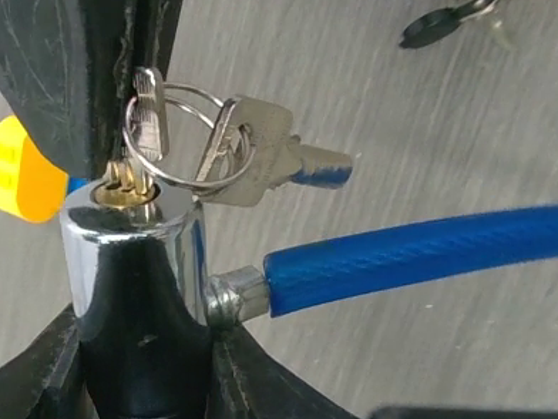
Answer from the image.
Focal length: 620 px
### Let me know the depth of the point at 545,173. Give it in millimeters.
approx. 272 mm

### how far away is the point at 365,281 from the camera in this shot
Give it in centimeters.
approx. 12.7 cm

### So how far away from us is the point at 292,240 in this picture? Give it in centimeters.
approx. 33.2 cm

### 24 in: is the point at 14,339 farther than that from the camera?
no

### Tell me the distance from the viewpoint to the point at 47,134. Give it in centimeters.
approx. 9.7 cm

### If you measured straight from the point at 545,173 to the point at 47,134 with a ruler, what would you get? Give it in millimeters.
approx. 226 mm

